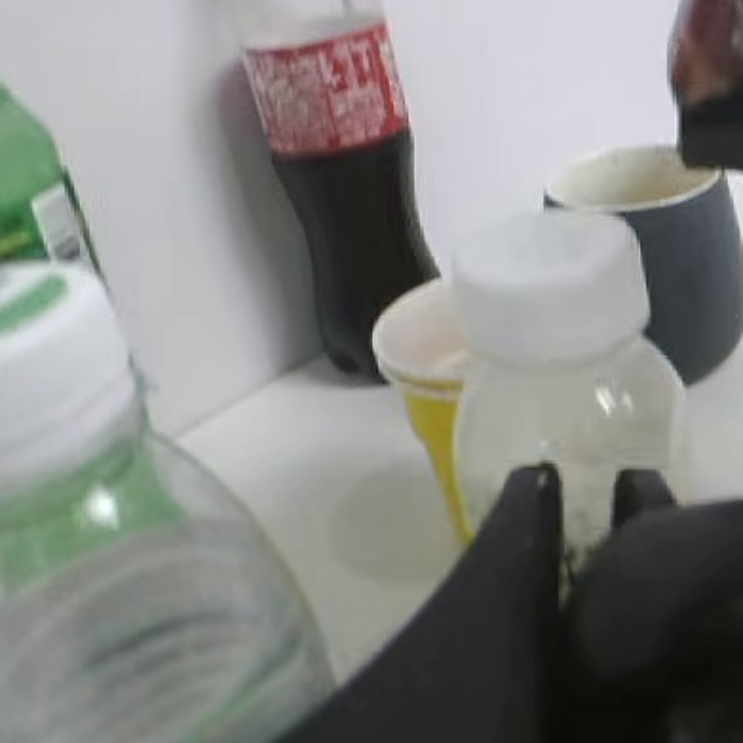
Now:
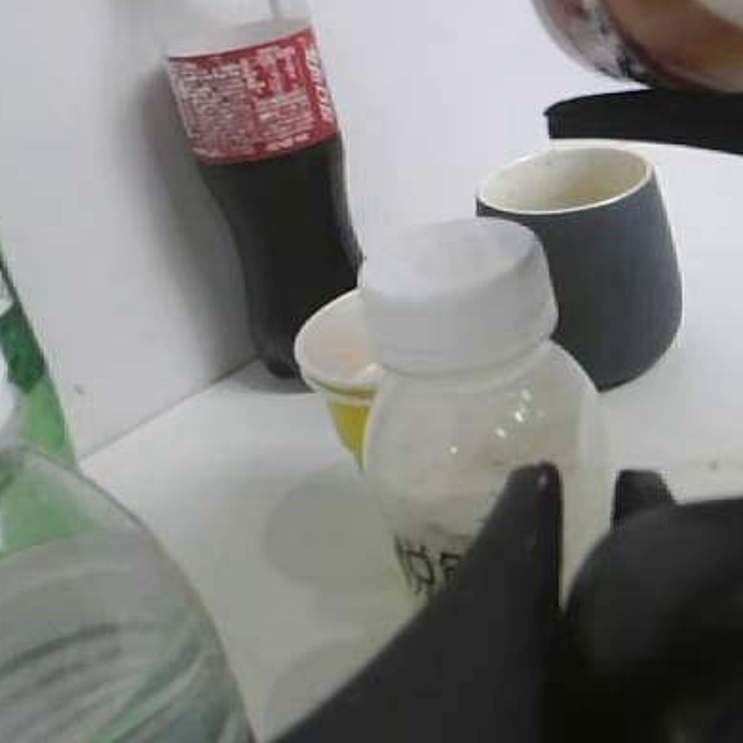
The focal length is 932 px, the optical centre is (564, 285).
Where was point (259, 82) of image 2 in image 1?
[335, 76]
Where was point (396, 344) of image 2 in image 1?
[492, 336]
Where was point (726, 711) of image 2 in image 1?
on the gripper
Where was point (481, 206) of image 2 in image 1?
[548, 202]
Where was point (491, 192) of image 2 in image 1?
[559, 189]
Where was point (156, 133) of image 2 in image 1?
[231, 127]
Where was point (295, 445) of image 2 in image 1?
[363, 437]
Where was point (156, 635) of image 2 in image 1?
[263, 620]
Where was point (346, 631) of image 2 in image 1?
hidden
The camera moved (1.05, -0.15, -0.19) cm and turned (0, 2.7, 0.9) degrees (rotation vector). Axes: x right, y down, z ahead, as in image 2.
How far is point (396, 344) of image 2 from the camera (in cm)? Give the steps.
In image 1: (492, 336)
Lens distortion: small
Without the rotation = (492, 336) rotated by (0, -2.7, -0.9) degrees = (448, 338)
Parallax in x = 448 - 396 = 52 px
Pixels from centre = 448 - 564 = -116 px
Depth = (focal length × move right - pixels from centre × move ahead) / parallax = (932 × 1.05 - (-116) × (-0.19)) / 52 = (978.6 - 22.04) / 52 = 956.56 / 52 = 18.4 cm
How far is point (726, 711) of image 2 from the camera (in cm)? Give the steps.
In image 1: it moves with the camera, so can't triangulate
Depth by eye ≈ 6.6 cm
